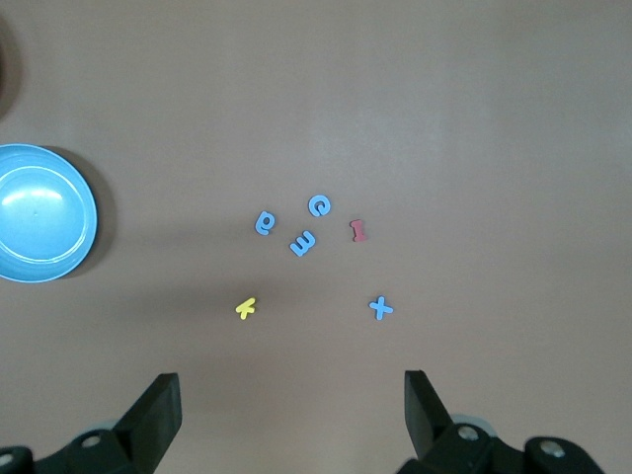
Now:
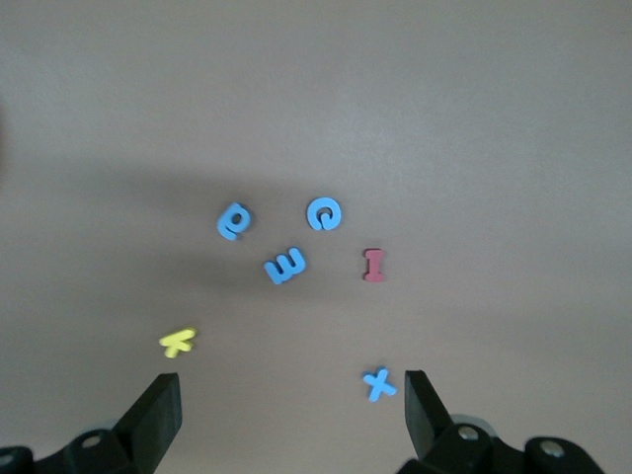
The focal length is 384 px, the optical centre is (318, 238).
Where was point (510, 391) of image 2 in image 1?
[468, 294]
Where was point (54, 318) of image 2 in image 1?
[165, 310]
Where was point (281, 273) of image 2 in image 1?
[301, 248]
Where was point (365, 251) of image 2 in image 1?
[350, 222]
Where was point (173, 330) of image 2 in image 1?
[242, 301]
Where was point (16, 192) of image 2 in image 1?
[129, 235]
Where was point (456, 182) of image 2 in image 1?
[397, 166]
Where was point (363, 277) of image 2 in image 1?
[353, 240]
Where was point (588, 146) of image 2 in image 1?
[473, 125]
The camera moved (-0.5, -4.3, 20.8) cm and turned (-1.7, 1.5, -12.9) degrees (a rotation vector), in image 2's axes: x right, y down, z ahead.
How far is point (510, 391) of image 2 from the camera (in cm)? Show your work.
Same point in image 1: (468, 294)
Lens distortion: small
Corrected for the turn = (468, 294) rotated by (1.7, -1.5, 12.9) degrees = (441, 312)
Parallax in y = 312 - 391 = -79 px
Pixels from centre = 312 - 238 = 74 px
Depth = (focal length * move down - pixels from centre * move ahead) / parallax = (384 * (-4.3) - 74 * 20.8) / (-79) = (-1651.2 - 1539.2) / (-79) = -3190.4 / (-79) = 40.4 cm
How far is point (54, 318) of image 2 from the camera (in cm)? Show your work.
Same point in image 1: (165, 310)
Lens distortion: small
Corrected for the turn = (165, 310) rotated by (1.7, -1.5, 12.9) degrees = (143, 262)
Parallax in x = 143 - 54 = 89 px
Pixels from centre = 143 - 318 = -175 px
Depth = (focal length * move right - pixels from centre * move ahead) / parallax = (384 * (-0.5) - (-175) * 20.8) / 89 = (-192 - (-3640)) / 89 = 3448 / 89 = 38.7 cm
